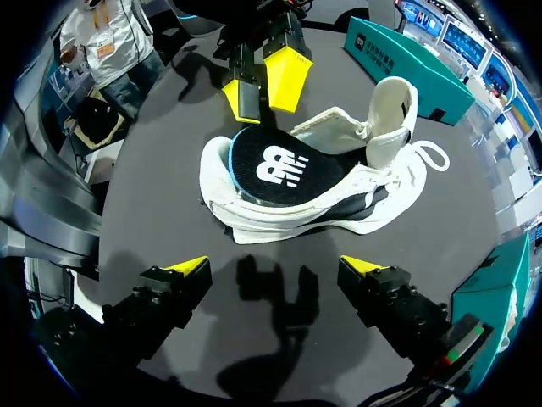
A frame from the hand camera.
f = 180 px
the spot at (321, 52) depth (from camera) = 16.2 in.
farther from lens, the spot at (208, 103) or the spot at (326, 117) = The spot at (208, 103).
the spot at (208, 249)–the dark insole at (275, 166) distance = 5.5 in.
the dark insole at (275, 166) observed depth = 5.3 in.
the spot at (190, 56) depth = 16.6 in.
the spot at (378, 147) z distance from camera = 3.9 in.
